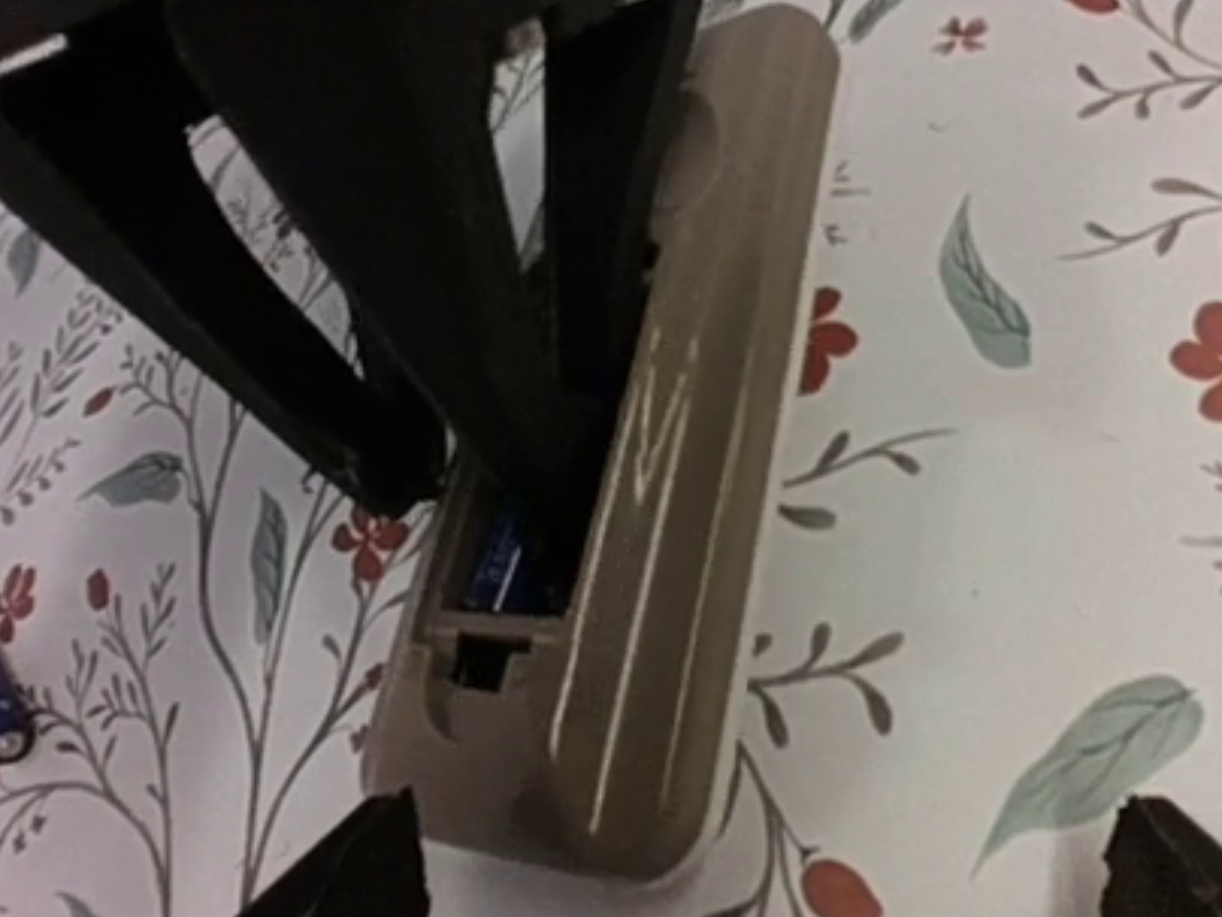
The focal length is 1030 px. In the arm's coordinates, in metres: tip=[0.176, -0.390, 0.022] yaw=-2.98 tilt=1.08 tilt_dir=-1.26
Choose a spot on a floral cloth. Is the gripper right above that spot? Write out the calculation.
Floral cloth: at (1217, 482)
Where the gripper would land: (811, 873)
Error right in the picture ≈ 0.054 m
Error up in the picture ≈ 0.043 m
Picture right, in the arm's axes = (cos(yaw), sin(yaw)) = (cos(-2.98), sin(-2.98)) = (-0.987, -0.161)
Picture up, in the arm's axes = (-sin(yaw), cos(yaw)) = (0.161, -0.987)
Move = error right × picture right + error up × picture up = 0.054 × (-0.987, -0.161) + 0.043 × (0.161, -0.987) = (-0.046, -0.051) m
Goal = tip + move = (0.176, -0.390) + (-0.046, -0.051) = (0.130, -0.441) m
Distance to move = √((-0.046)² + (-0.051)²) = 0.069 m
Lined up (within 0.02 m)? 0.069 ≥ 0.02, so no
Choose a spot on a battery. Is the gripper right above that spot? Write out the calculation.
Battery: at (1, 718)
Where the gripper would land: (811, 873)
Error right in the picture ≈ -0.148 m
Error up in the picture ≈ 0.014 m
Picture right, in the arm's axes = (cos(yaw), sin(yaw)) = (cos(-2.98), sin(-2.98)) = (-0.987, -0.161)
Picture up, in the arm's axes = (-sin(yaw), cos(yaw)) = (0.161, -0.987)
Move = error right × picture right + error up × picture up = -0.148 × (-0.987, -0.161) + 0.014 × (0.161, -0.987) = (0.148, 0.010) m
Goal = tip + move = (0.176, -0.390) + (0.148, 0.010) = (0.324, -0.380) m
Distance to move = √(0.148² + 0.010²) = 0.148 m
Lined up (within 0.02 m)? 0.148 ≥ 0.02, so no
